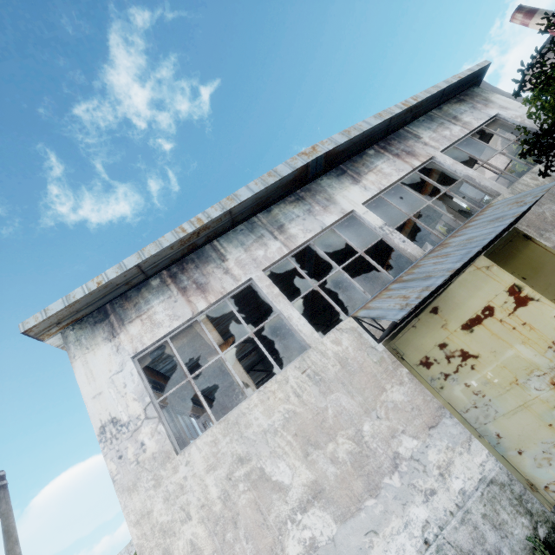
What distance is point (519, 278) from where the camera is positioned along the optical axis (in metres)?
7.46

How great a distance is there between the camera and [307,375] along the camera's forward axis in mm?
6555

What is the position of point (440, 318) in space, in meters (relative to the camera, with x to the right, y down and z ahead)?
(3.46, 0.88, 5.91)

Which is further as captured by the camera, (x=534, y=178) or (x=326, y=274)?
(x=326, y=274)

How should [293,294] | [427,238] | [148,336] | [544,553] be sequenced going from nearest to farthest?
[544,553] < [148,336] < [293,294] < [427,238]

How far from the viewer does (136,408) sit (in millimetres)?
6414

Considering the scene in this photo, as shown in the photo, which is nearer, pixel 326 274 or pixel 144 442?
pixel 144 442

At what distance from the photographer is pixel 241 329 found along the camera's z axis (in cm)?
1523

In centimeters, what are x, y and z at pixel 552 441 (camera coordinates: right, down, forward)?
(491, 293, 495)

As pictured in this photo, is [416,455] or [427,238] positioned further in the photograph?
[427,238]

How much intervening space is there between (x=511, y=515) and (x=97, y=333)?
9819 millimetres

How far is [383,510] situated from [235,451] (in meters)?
3.04

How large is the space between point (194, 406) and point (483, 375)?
510 inches

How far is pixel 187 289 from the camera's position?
313 inches

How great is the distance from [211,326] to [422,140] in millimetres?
10541

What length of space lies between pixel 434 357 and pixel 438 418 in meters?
1.26

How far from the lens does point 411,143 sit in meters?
10.7

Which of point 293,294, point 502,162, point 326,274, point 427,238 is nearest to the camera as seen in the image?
point 293,294

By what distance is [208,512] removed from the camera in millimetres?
5371

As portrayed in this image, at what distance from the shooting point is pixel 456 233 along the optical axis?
26.3 feet

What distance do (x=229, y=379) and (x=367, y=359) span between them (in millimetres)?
15120

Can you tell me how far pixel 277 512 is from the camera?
17.4 feet

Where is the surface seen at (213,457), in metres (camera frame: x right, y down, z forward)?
(-1.34, 3.78, 5.82)
